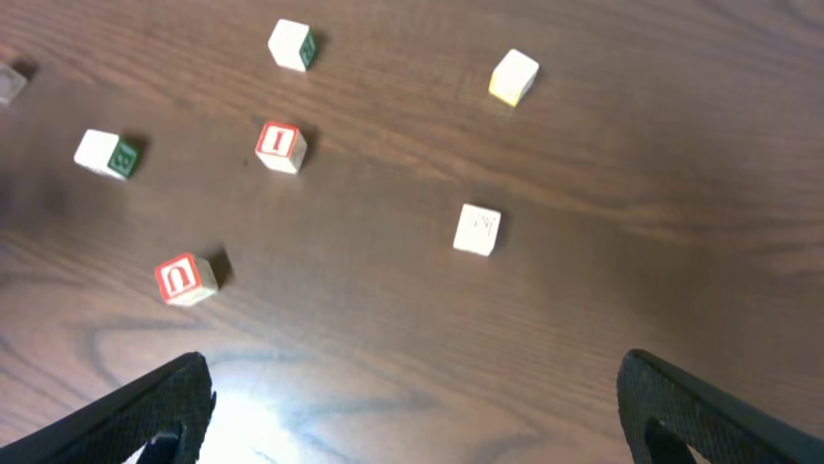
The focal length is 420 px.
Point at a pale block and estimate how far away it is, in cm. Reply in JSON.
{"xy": [479, 221], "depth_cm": 32.8}
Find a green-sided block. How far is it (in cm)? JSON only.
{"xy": [307, 49], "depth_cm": 39.5}
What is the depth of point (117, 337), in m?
0.34
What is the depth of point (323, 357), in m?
0.33
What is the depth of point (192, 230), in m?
0.37
